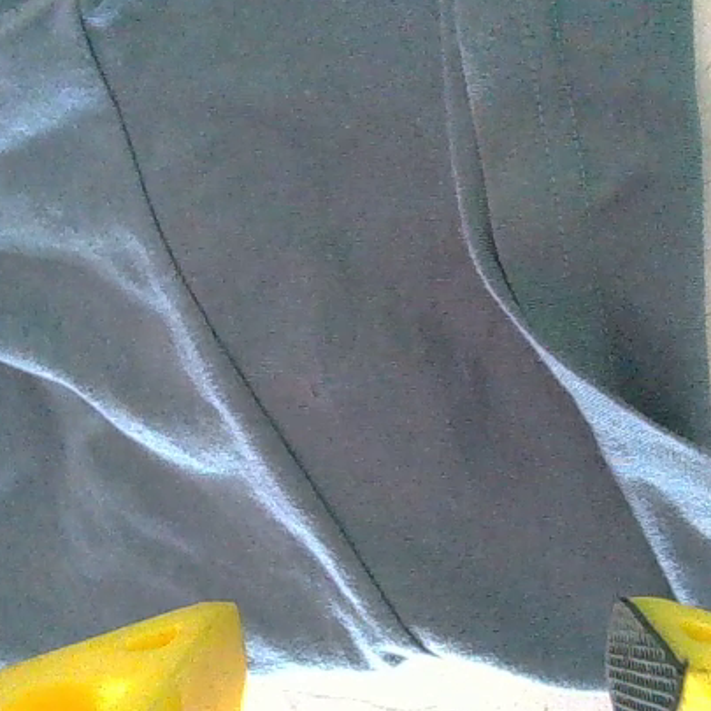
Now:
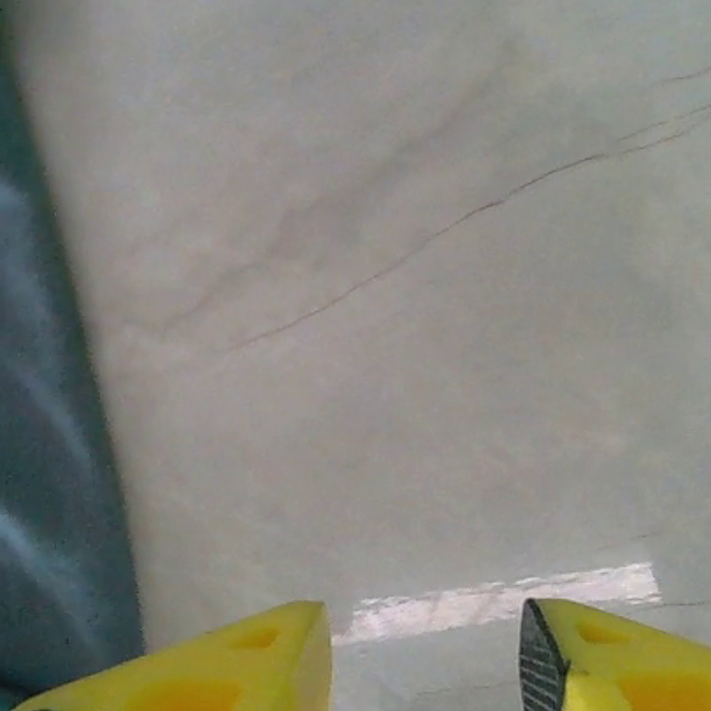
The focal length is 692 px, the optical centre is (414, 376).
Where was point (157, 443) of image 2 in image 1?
[179, 184]
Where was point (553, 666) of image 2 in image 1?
on the gripper
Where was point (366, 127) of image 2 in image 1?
out of view
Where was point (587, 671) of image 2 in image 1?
on the gripper
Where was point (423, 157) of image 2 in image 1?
out of view
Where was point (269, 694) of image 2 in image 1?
on the gripper
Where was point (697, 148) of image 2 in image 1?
out of view
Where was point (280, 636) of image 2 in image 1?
on the gripper
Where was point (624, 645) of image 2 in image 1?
on the gripper
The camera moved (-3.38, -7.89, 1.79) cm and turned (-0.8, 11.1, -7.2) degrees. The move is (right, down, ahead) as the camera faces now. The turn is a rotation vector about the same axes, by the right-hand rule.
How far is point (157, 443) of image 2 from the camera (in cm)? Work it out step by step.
Same point in image 1: (179, 184)
Lens distortion: small
Without the rotation = (179, 184) rotated by (0.8, -11.1, 7.2) degrees = (46, 117)
Shift in y = 117 - 443 = -326 px
Pixels from centre = 117 - 376 = -259 px
Depth = (focal length * move down - pixels from centre * move ahead) / shift = (692 * (-7.89) - (-259) * 1.79) / (-326) = (-5459.88 - (-463.61)) / (-326) = -4996.27 / (-326) = 15.3 cm
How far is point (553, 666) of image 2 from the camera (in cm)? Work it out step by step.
Same point in image 1: it moves with the camera, so can't triangulate
Depth by eye ~ 7.4 cm
